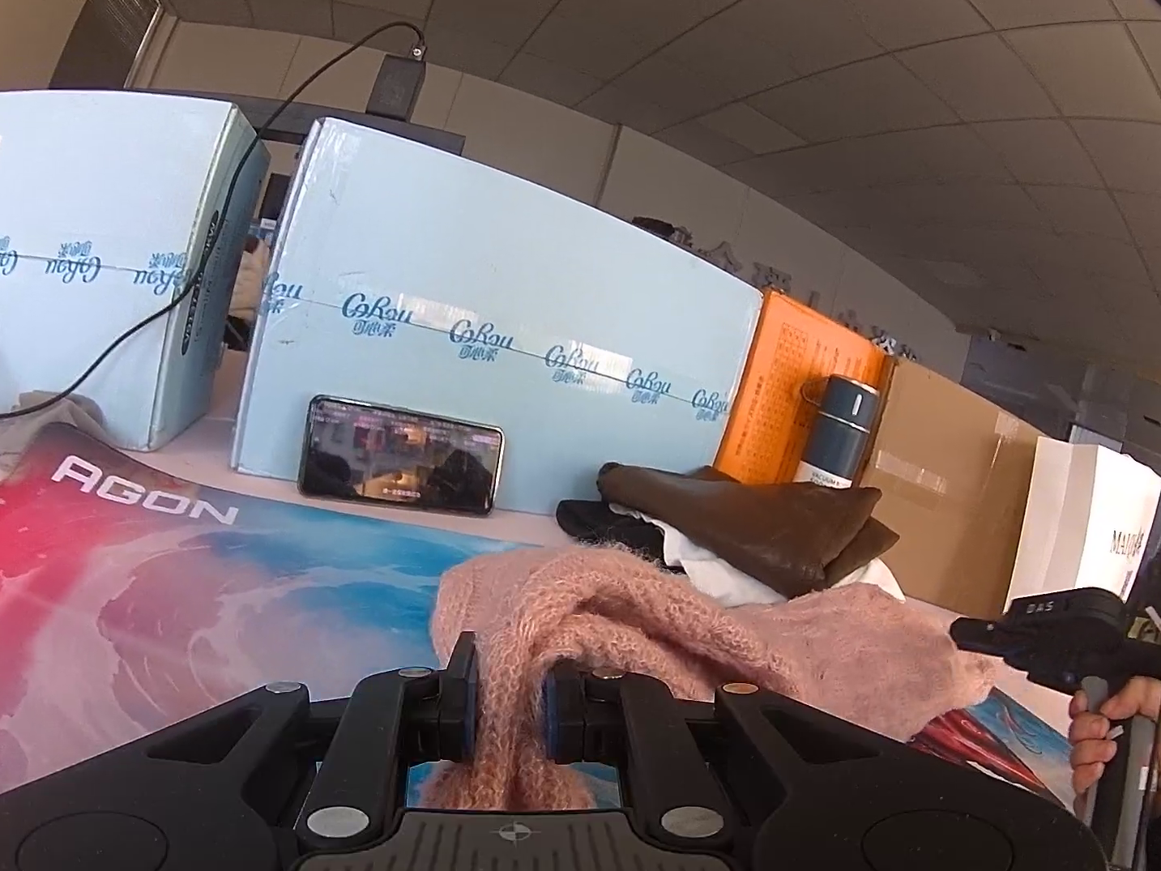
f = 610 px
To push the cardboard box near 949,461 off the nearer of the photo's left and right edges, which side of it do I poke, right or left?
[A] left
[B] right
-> [A]
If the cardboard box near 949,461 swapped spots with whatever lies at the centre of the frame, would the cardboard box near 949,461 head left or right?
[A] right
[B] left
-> [B]
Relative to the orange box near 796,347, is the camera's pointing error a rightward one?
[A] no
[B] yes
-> [A]
